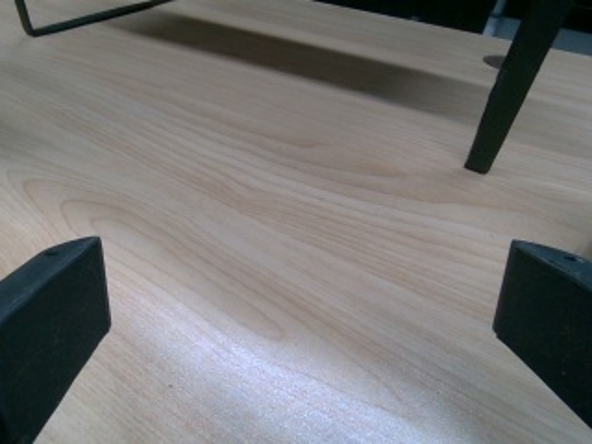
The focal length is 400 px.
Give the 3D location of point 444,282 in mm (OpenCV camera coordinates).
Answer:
(81, 33, 227)

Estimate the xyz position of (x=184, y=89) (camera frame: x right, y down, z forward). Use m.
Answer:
(-0.109, -0.129, 0.384)

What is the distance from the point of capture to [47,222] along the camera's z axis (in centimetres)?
22.5

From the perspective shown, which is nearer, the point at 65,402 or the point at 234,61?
the point at 65,402

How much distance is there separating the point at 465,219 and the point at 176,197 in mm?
189

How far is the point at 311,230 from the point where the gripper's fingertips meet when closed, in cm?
13.5

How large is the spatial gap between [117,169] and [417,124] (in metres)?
0.262

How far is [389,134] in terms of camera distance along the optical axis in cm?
35.6

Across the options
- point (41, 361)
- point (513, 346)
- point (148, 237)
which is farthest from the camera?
point (148, 237)

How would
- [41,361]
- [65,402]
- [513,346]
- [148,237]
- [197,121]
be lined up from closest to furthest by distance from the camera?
[41,361]
[513,346]
[65,402]
[148,237]
[197,121]

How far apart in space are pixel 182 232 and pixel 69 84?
248 millimetres

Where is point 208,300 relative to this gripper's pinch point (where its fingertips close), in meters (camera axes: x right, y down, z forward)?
(-0.044, 0.033, 0.085)

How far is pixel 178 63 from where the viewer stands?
436 millimetres

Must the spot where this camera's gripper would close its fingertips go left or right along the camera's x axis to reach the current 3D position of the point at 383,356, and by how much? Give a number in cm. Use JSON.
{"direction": "right", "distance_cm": 4.0}

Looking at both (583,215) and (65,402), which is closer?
(65,402)

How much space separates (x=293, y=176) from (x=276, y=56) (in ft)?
0.837

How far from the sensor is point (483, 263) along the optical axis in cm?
24.2

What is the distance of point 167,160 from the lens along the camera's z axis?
28.8cm

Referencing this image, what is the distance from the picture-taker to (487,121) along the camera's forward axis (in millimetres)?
294

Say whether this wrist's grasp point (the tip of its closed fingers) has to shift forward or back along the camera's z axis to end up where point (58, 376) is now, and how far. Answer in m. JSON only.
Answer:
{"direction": "back", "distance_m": 0.044}

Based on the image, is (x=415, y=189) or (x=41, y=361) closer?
(x=41, y=361)

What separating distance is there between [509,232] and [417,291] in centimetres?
9.2

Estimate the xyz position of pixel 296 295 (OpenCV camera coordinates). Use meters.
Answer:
(0.000, 0.037, 0.207)

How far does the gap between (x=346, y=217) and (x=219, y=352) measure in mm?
123

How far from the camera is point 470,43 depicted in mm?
605

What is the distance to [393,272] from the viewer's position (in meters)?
0.227

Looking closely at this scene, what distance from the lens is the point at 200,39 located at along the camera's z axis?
0.505m
